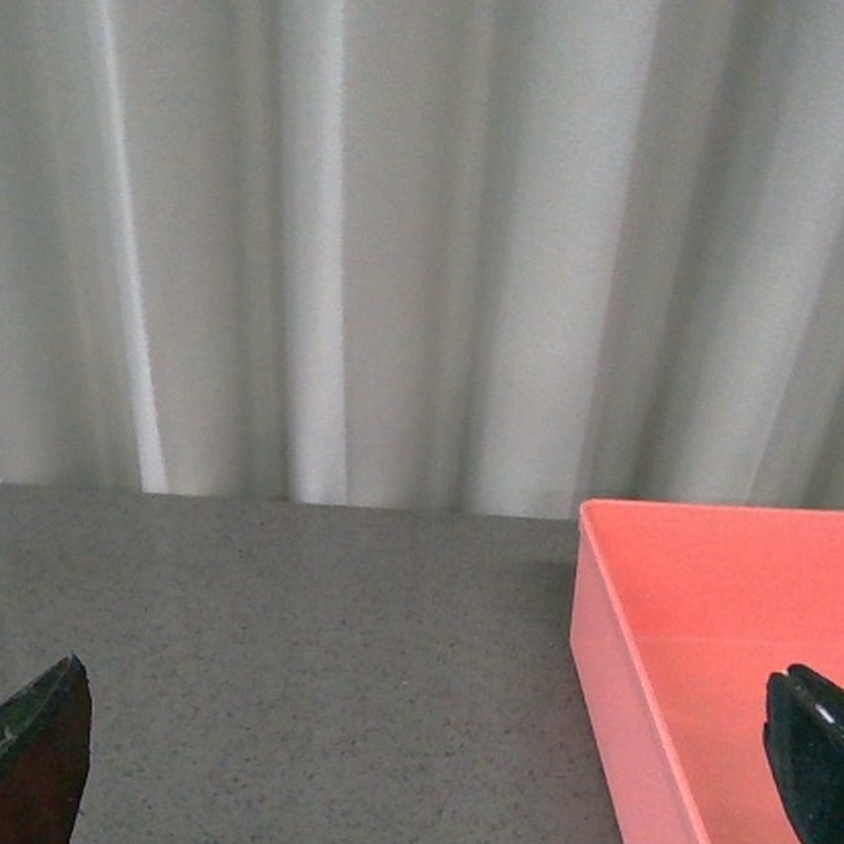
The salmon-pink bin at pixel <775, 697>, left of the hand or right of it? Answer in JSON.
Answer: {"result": "right"}
